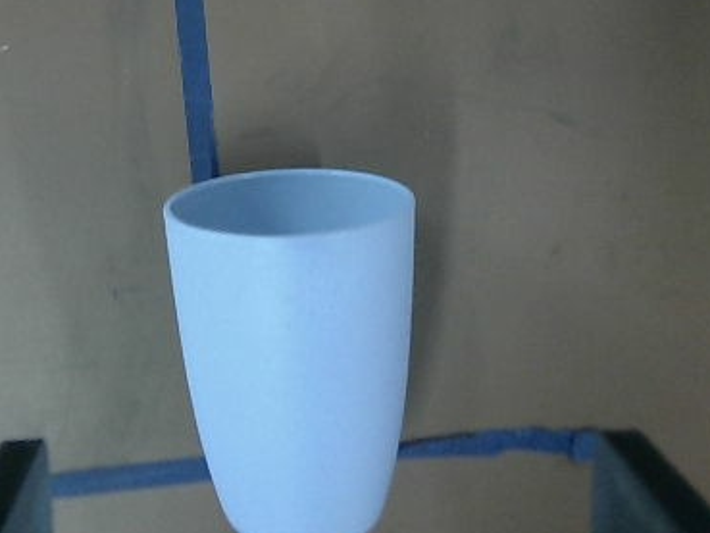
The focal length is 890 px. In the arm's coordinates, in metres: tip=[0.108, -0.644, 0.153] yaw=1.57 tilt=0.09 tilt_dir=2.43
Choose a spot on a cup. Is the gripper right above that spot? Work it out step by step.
Cup: pixel (289, 260)
Spot straight below the gripper: (275, 331)
Error right in the picture ≈ 0.004 m
Error up in the picture ≈ 0.020 m
Picture right, in the arm's axes = (cos(yaw), sin(yaw)) = (cos(1.57), sin(1.57)) = (0.001, 1.000)
Picture up, in the arm's axes = (-sin(yaw), cos(yaw)) = (-1.000, 0.001)
Move = error right × picture right + error up × picture up = 0.004 × (0.001, 1.000) + 0.020 × (-1.000, 0.001) = (-0.020, 0.004) m
New position = tip + move = (0.108, -0.644) + (-0.020, 0.004) = (0.088, -0.640) m
Distance to move = √((-0.020)² + 0.004²) = 0.02040 m
Lined up (within 0.02 m)? 0.02040 ≥ 0.02, so no
